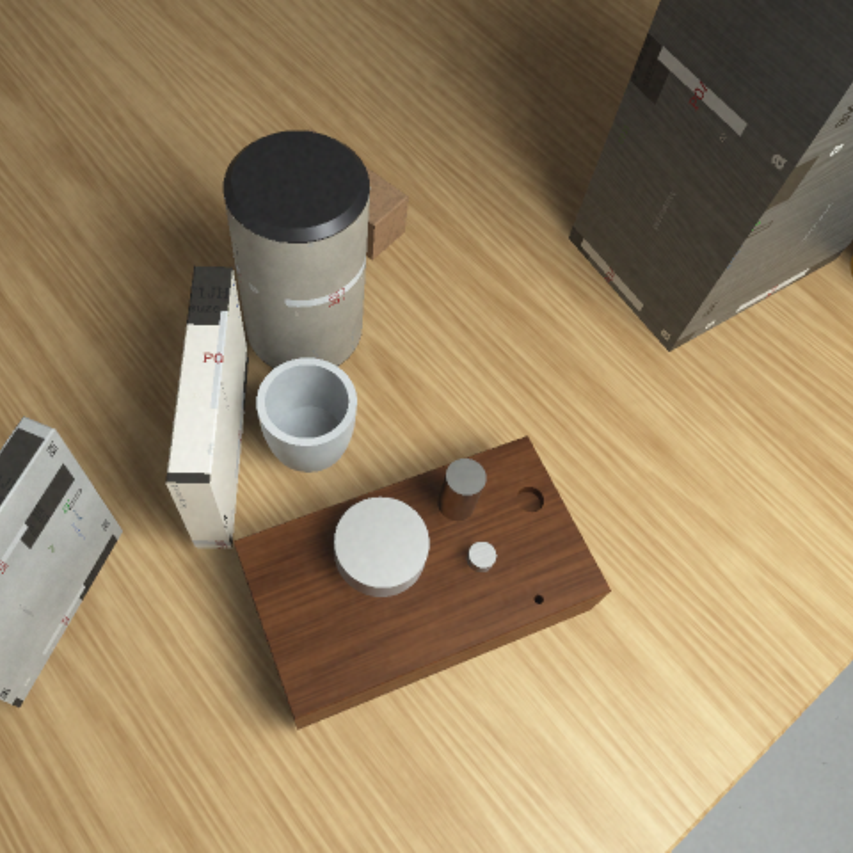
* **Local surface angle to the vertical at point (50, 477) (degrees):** 0
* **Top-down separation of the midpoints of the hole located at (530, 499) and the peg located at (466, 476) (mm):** 36
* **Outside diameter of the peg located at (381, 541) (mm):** 42
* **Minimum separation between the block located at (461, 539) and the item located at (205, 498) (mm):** 9
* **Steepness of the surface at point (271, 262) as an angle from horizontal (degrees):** 90
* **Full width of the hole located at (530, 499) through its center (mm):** 13
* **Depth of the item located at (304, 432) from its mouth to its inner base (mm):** 38
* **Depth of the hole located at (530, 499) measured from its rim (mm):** 7
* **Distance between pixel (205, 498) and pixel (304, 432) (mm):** 100
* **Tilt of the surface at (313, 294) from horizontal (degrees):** 90
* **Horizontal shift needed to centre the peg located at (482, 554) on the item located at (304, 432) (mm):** 114
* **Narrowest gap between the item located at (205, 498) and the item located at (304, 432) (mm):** 11
